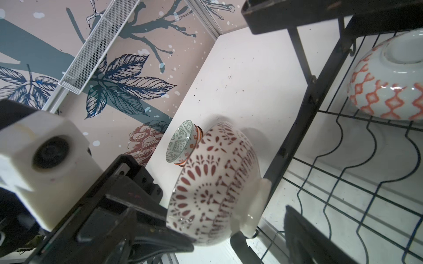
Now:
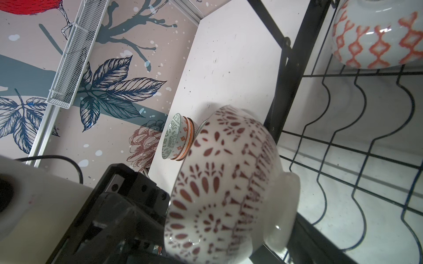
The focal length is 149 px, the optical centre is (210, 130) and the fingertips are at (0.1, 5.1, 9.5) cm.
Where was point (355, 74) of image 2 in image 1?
[368, 120]
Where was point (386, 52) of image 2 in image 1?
[399, 107]
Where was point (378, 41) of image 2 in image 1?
[394, 96]
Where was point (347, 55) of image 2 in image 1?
[363, 101]
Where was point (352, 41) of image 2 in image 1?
[370, 91]
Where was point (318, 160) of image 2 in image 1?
[325, 192]
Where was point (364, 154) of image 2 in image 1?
[371, 194]
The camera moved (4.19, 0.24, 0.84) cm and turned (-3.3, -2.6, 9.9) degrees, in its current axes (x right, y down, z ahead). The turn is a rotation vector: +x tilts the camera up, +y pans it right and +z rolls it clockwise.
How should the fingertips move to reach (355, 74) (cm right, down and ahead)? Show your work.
Match in image 1: (368, 120)
Lens distortion: small
Without the rotation = (368, 120) rotated by (3.3, 2.6, -9.9) degrees = (380, 81)
Parallax in x = 380 - 355 = 25 px
Pixels from centre = 380 - 210 = 170 px
Depth = (focal length · move right - pixels from centre · move ahead) / parallax = (149 · 4.19 - 170 · 0.84) / 25 = (624.31 - 142.8) / 25 = 481.51 / 25 = 19.3 cm
Right of the camera ≈ 19.0 cm
Down from the camera ≈ -6.7 cm
Offset = (right, down, depth) - fingertips = (19.0, -6.7, 19.3) - (0.1, 5.1, 9.5) = (18.9, -11.8, 9.8) cm
Is that point where the fingertips would close? no
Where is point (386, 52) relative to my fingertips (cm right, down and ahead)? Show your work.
Match in image 1: (399, 107)
Lens distortion: small
Without the rotation = (399, 107) rotated by (3.3, 2.6, -9.9) degrees = (413, 61)
Parallax in x = 413 - 386 = 27 px
Pixels from centre = 413 - 210 = 203 px
Depth = (focal length · move right - pixels from centre · move ahead) / parallax = (149 · 4.19 - 203 · 0.84) / 27 = (624.31 - 170.52) / 27 = 453.79 / 27 = 16.8 cm
Right of the camera ≈ 20.0 cm
Down from the camera ≈ -8.3 cm
Offset = (right, down, depth) - fingertips = (20.0, -8.3, 16.8) - (0.1, 5.1, 9.5) = (19.9, -13.4, 7.3) cm
Is that point where the fingertips would close? no
